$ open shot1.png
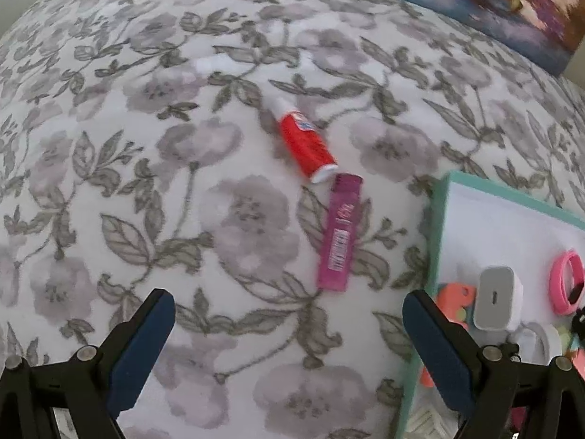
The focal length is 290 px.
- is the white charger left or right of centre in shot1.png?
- Right.
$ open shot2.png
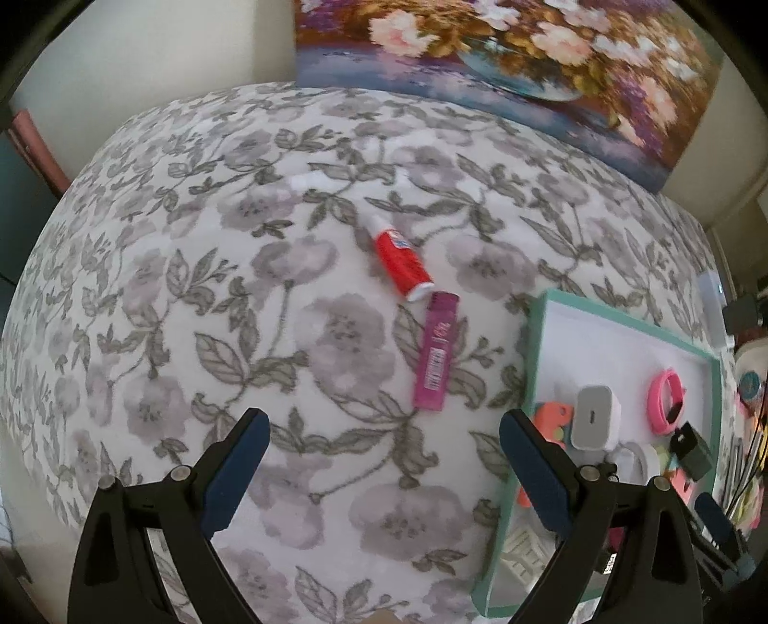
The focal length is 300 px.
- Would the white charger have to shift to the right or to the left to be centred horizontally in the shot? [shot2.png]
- Left.
